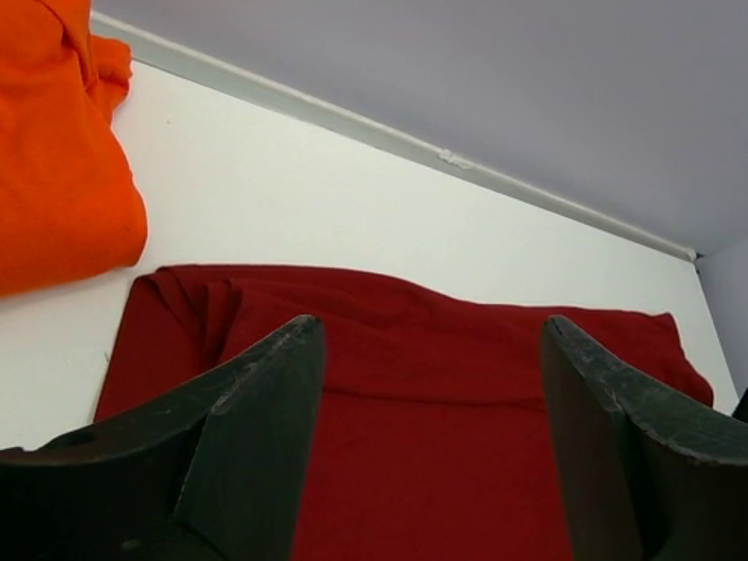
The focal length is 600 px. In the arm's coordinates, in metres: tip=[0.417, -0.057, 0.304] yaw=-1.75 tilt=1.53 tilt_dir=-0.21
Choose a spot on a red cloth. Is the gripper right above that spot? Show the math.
Red cloth: at (432, 511)
Where the gripper would land: (137, 522)
Offset right in the picture ≈ 0.204 m
Offset up in the picture ≈ 0.035 m
Picture right, in the arm's axes = (cos(yaw), sin(yaw)) = (cos(-1.75), sin(-1.75)) = (-0.178, -0.984)
Picture up, in the arm's axes = (-sin(yaw), cos(yaw)) = (0.984, -0.178)
Move = offset right × picture right + offset up × picture up = 0.204 × (-0.178, -0.984) + 0.035 × (0.984, -0.178) = (-0.002, -0.207) m
Goal = tip + move = (0.417, -0.057) + (-0.002, -0.207) = (0.415, -0.264) m
Distance to move = √((-0.002)² + (-0.207)²) = 0.207 m
Lined up (within 0.02 m)? 0.207 ≥ 0.02, so no
